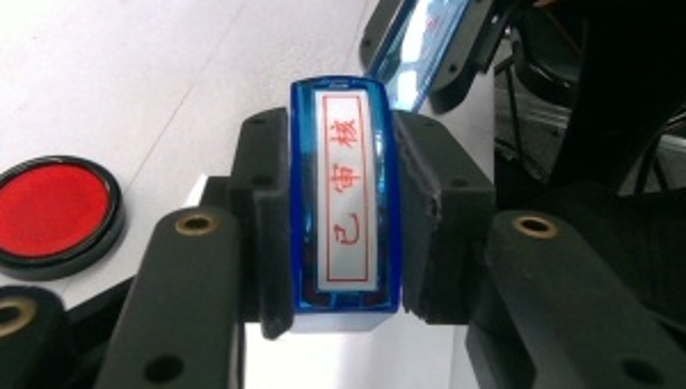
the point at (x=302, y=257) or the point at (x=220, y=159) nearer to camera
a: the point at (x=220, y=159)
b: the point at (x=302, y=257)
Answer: b
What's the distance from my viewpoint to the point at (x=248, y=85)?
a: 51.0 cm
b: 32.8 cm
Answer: b
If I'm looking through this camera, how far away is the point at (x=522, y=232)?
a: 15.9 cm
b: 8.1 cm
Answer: b
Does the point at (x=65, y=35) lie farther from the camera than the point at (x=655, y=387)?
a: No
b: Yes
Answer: b
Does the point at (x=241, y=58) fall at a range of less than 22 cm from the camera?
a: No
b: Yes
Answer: a
